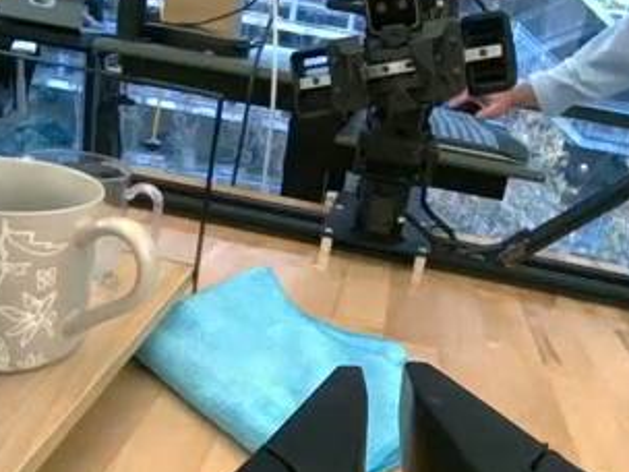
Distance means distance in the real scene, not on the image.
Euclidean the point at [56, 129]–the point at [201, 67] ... 96 inches
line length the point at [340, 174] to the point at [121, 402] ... 30 inches
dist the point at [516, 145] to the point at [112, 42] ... 28 inches
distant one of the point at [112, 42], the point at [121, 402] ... The point at [112, 42]
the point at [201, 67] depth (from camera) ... 44 inches
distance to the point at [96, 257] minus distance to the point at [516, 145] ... -32 inches
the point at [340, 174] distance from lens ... 45 inches
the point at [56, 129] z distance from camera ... 130 inches
